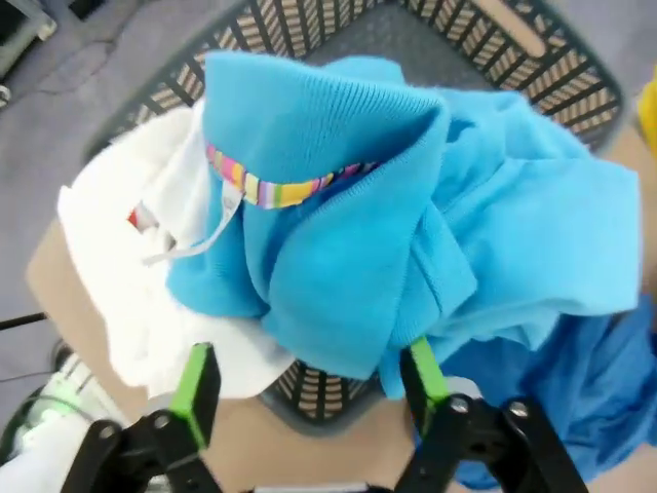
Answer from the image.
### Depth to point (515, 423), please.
85 mm

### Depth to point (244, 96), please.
106 mm

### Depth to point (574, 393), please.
216 mm

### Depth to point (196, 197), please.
164 mm

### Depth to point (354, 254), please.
122 mm

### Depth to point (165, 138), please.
208 mm

